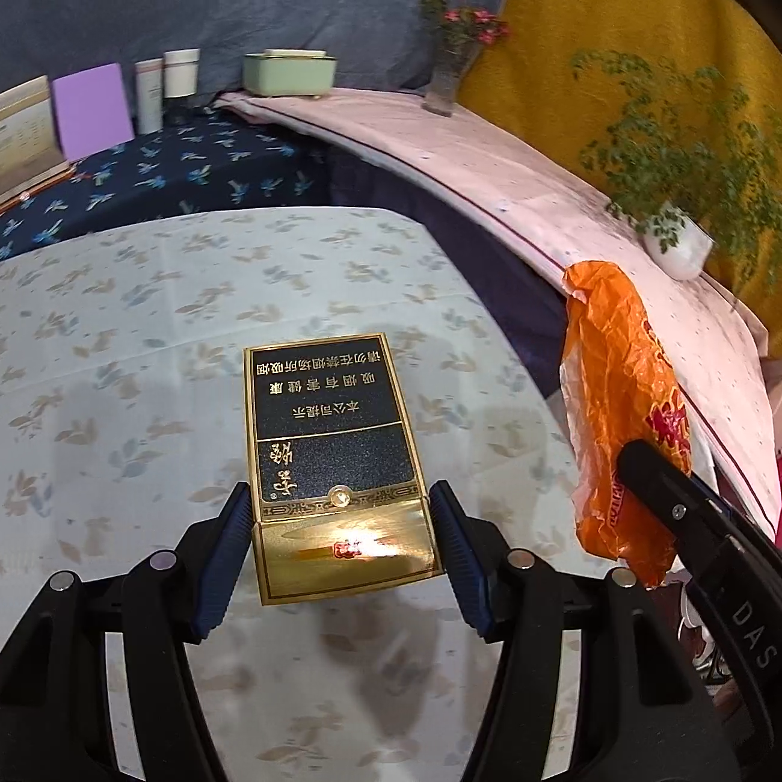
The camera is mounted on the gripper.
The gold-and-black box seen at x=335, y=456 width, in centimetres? 5.5 centimetres
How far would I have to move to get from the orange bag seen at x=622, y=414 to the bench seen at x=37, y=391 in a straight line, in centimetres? 35.3 centimetres
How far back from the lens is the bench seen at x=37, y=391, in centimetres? 21.1 centimetres
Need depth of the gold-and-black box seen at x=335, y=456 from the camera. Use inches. 4.6 inches
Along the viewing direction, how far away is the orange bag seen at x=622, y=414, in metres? 0.114 metres
